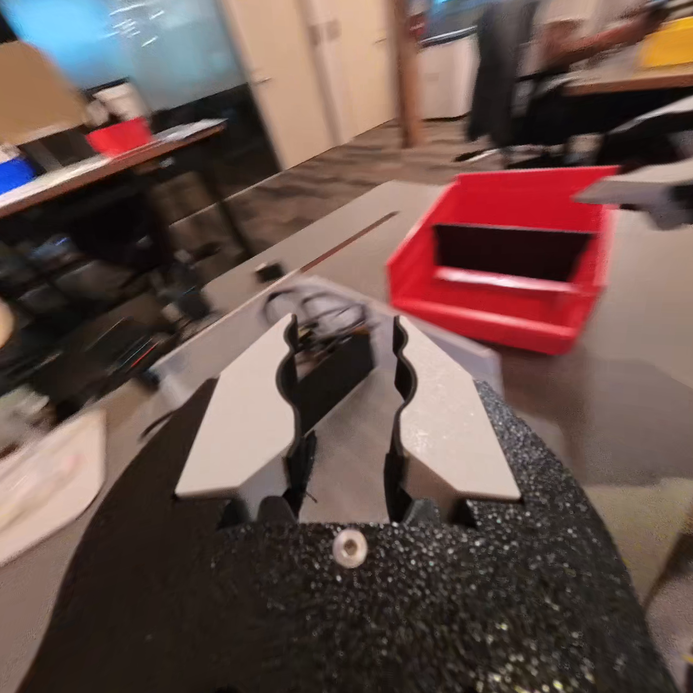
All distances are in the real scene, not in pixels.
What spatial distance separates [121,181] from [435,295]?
1.639 metres

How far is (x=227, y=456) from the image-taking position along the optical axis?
6.8 cm

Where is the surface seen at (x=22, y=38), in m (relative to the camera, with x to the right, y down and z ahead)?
(-1.087, -1.033, 0.976)

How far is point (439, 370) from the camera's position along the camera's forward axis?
97mm

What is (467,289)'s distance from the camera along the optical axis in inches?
17.48

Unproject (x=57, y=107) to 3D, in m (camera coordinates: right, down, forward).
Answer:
(-1.084, -0.896, 1.091)

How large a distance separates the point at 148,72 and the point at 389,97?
10.617 feet

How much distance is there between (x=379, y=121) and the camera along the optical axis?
4433mm

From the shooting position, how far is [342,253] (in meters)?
0.614

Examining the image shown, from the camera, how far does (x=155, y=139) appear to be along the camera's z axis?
1507 mm

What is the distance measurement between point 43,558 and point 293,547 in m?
0.446

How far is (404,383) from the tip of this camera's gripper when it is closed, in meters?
0.059

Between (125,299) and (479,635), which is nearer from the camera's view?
(479,635)

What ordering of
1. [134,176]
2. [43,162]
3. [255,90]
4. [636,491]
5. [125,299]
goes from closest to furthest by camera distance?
1. [636,491]
2. [43,162]
3. [134,176]
4. [125,299]
5. [255,90]

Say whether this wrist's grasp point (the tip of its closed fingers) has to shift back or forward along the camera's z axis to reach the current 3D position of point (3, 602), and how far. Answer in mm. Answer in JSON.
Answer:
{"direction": "forward", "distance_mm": 133}

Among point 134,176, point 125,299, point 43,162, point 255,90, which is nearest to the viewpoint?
point 43,162

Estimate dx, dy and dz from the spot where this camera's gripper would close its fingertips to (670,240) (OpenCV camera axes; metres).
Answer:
(0.470, -0.139, 0.270)

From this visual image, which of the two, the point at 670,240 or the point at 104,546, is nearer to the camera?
the point at 104,546

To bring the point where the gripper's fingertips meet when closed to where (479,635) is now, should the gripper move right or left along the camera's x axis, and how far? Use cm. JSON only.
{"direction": "right", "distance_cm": 1.8}

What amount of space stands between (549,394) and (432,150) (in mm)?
3611

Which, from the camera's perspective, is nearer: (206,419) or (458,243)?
(206,419)

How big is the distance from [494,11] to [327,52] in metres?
2.903

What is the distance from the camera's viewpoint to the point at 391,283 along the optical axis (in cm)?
37.1

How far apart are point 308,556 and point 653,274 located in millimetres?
549

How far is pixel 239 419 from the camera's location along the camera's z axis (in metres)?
0.078

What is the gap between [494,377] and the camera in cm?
25.0

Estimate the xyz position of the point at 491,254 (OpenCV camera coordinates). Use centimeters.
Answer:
(21.1, -13.3, 42.1)
